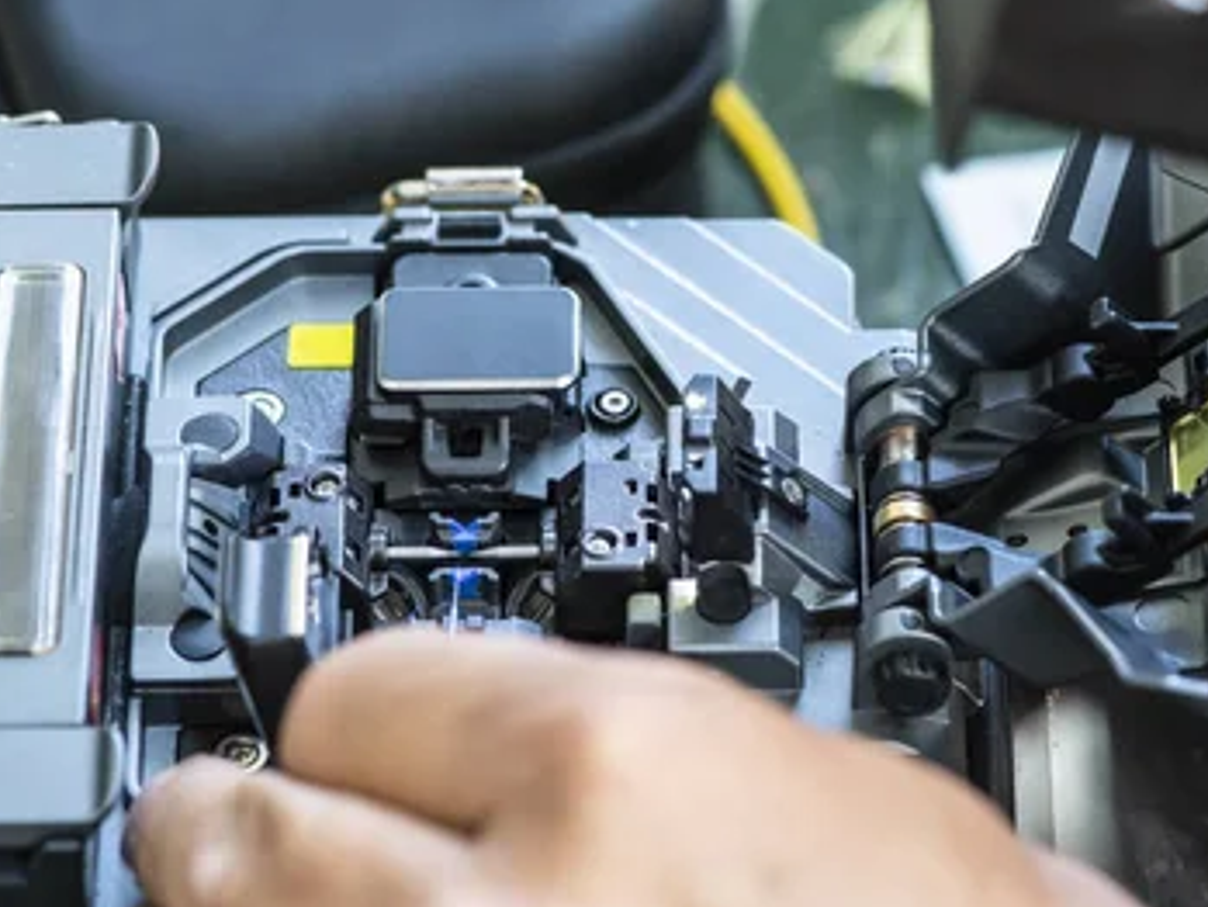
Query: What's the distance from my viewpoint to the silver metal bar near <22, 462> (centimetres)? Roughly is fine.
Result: 46
